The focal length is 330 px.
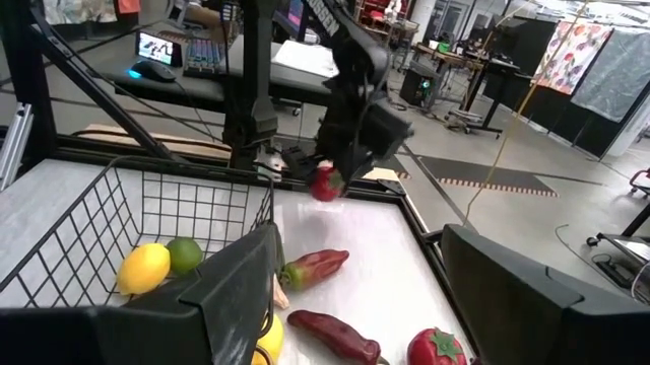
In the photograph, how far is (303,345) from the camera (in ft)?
1.373

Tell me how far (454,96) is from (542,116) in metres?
1.593

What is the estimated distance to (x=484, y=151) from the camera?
3.923 meters

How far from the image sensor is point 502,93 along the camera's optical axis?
174.23 inches

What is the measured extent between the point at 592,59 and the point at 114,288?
6193 millimetres

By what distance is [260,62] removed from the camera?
59.7 cm

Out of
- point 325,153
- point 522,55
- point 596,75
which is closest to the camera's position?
point 325,153

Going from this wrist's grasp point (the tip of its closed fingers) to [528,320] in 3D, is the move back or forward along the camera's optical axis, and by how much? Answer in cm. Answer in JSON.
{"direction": "back", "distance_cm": 4.3}

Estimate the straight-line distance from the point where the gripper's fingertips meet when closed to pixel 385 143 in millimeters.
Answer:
393

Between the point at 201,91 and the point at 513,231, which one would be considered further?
the point at 513,231

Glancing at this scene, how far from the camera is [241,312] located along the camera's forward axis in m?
0.075

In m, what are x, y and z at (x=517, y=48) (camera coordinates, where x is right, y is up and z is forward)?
(2.363, 1.709, 4.091)

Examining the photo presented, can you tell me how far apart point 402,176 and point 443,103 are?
2726mm

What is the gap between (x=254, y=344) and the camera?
3.37 inches

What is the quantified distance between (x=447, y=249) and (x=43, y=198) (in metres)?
0.654

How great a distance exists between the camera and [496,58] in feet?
13.432

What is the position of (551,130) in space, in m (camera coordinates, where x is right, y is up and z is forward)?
(3.603, 0.872, 5.273)

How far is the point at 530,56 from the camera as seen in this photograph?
159.44 inches

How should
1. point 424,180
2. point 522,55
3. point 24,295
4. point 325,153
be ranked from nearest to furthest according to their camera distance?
point 24,295 → point 325,153 → point 424,180 → point 522,55

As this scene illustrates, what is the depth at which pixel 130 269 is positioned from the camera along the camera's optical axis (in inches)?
15.61

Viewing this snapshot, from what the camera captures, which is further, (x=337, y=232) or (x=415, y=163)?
(x=415, y=163)

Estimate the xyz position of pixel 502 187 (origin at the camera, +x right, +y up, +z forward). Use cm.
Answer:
(168.1, -2.8, 318.0)

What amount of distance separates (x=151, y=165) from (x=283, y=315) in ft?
1.338

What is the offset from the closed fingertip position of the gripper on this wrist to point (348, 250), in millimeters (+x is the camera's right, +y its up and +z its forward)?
(25, -103, 487)

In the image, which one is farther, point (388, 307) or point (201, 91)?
point (201, 91)

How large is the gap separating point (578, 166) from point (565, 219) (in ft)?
6.415

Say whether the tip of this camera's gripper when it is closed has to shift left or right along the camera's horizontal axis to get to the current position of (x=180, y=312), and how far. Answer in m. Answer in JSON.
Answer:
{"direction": "left", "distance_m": 0.036}
